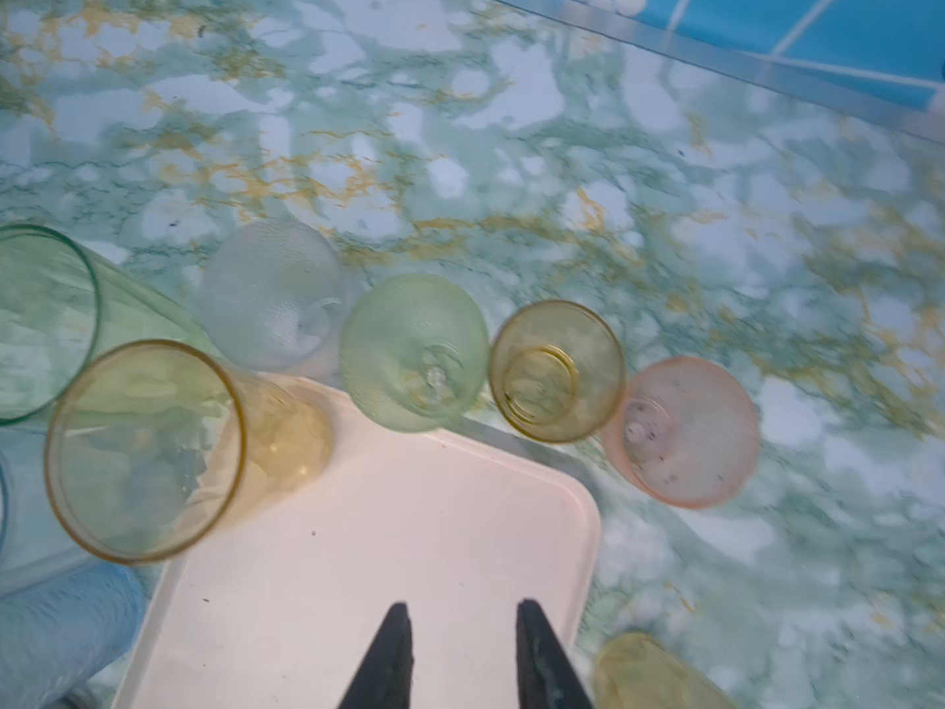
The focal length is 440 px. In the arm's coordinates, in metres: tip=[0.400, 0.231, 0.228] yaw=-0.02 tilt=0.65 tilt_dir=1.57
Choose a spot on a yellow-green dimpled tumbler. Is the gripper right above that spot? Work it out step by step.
Yellow-green dimpled tumbler: pixel (416, 333)
Where the gripper would land: (456, 514)
Offset right in the picture: about -0.022 m
Offset up in the picture: about 0.095 m
Picture right, in the arm's axes = (cos(yaw), sin(yaw)) = (cos(-0.02), sin(-0.02)) = (1.000, -0.020)
Picture up, in the arm's axes = (-sin(yaw), cos(yaw)) = (0.020, 1.000)
Move = offset right * picture right + offset up * picture up = -0.022 * (1.000, -0.020) + 0.095 * (0.020, 1.000) = (-0.020, 0.095) m
New position = tip + move = (0.400, 0.231) + (-0.020, 0.095) = (0.380, 0.326) m
Length of the move = sqrt((-0.020)^2 + 0.095^2) = 0.097 m
Lined up (within 0.02 m)? 0.097 >= 0.02, so no
